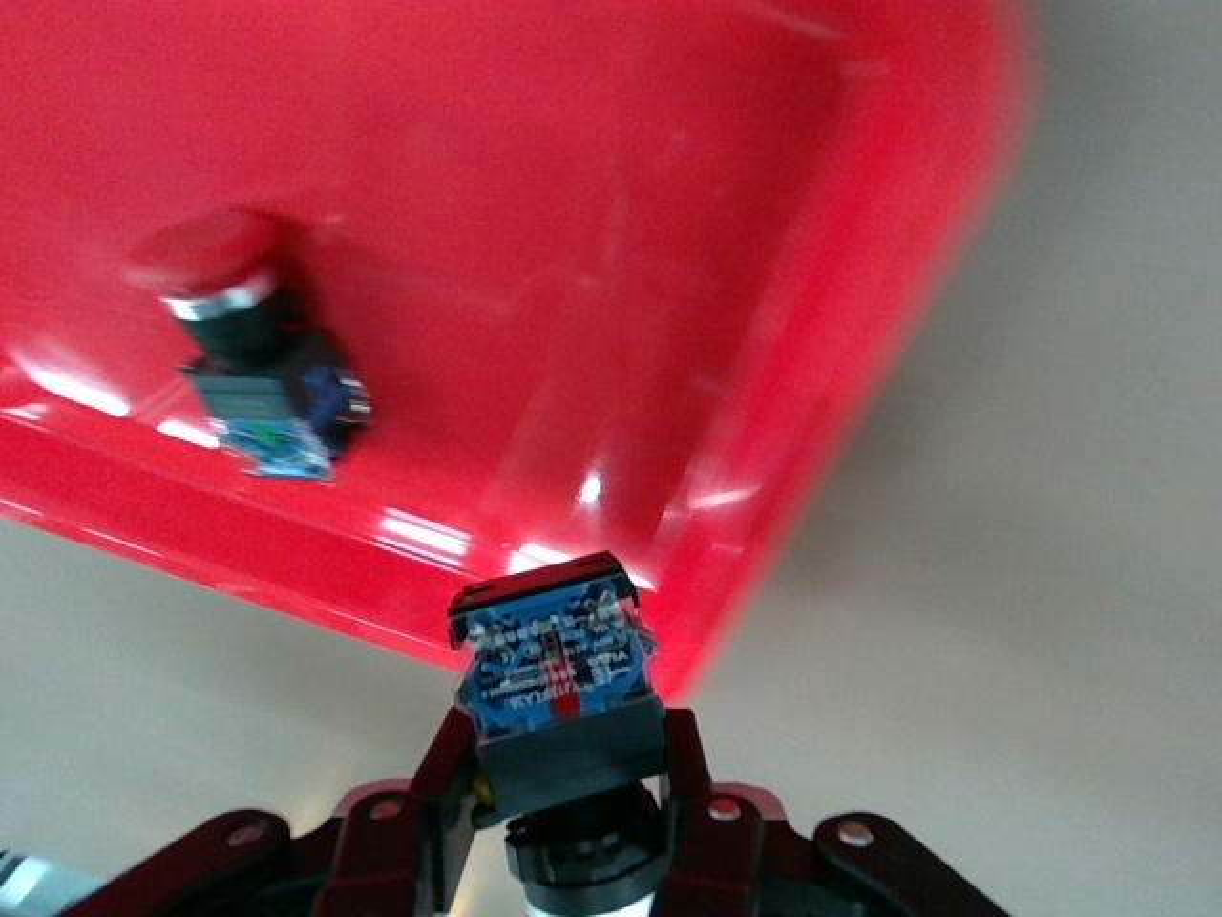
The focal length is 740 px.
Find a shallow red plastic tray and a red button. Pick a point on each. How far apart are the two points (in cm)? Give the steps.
Shallow red plastic tray: at (621, 247), depth ≈ 19.8 cm
Red button: at (201, 256), depth ≈ 20.3 cm
Offset in the image plane ≈ 11.6 cm
Depth offset = 20.3 - 19.8 = 0.5 cm
Distance = sqrt(offset in the image plane^2 + depth offset^2) = sqrt(11.6^2 + 0.5^2) = 11.6 cm
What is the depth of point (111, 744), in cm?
50.1
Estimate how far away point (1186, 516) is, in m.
0.214
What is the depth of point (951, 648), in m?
0.269
